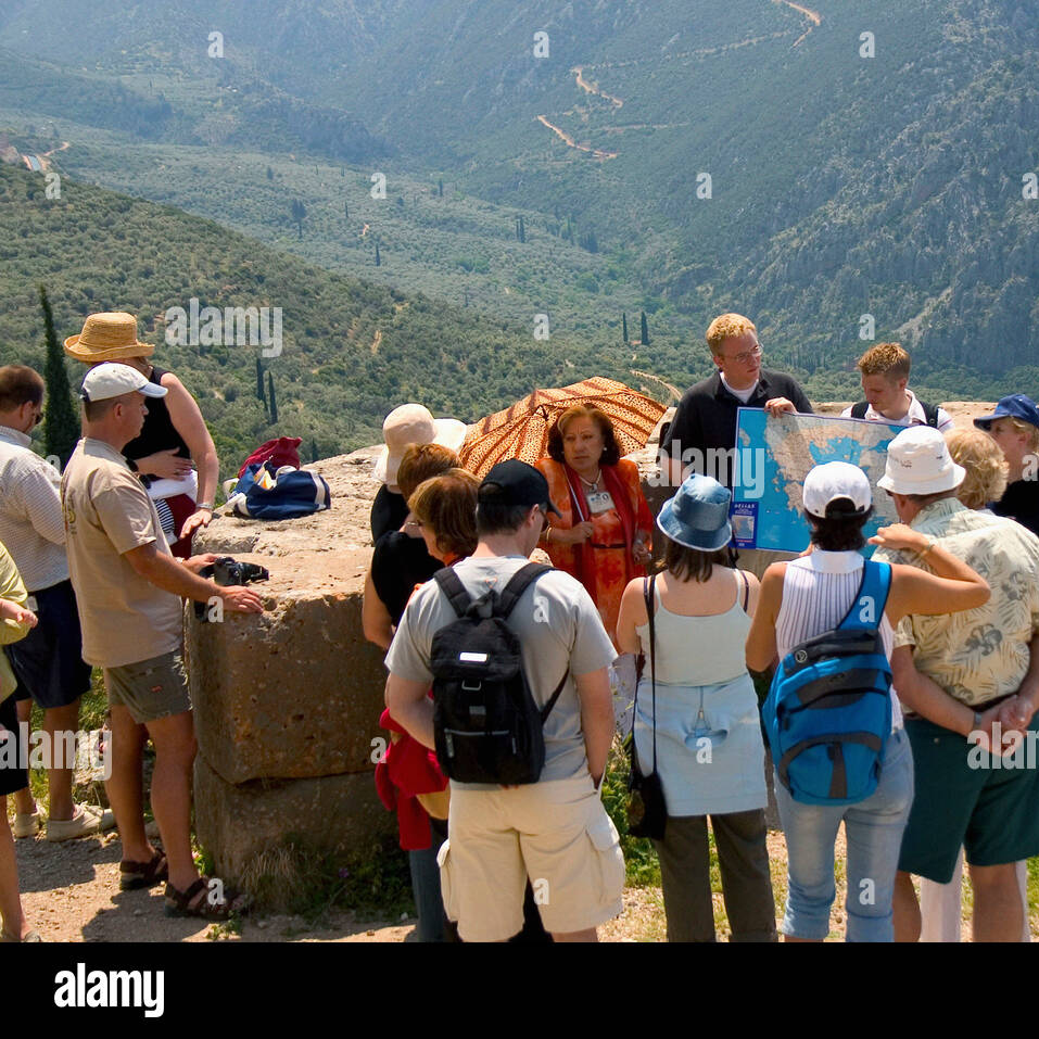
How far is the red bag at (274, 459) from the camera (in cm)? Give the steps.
Edge pixels: (237, 472), (300, 460)
Physical size ≈ 37.4 cm
Size in the image = sqrt((300 - 237)^2 + (472 - 460)^2) = 64 px
Focal length ≈ 1270 px
Depth = focal length * physical size / size in the image = 1270 * 37.4 / 64 = 742.2 cm
